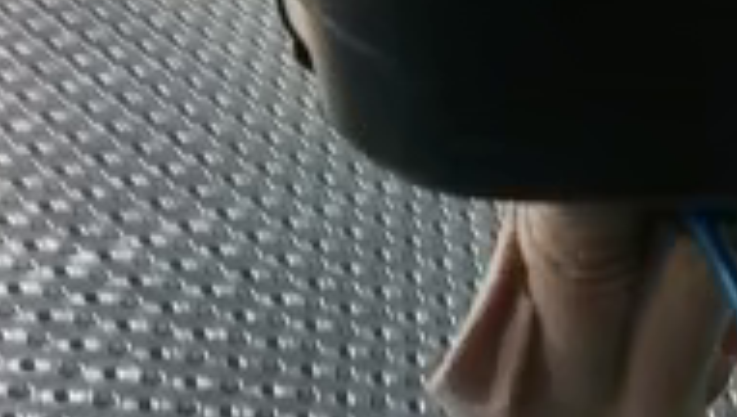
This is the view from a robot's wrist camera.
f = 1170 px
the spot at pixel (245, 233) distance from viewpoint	54.6 cm
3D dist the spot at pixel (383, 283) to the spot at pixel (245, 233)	6.7 cm
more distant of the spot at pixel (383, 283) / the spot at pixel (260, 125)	The spot at pixel (260, 125)
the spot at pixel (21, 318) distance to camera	46.7 cm
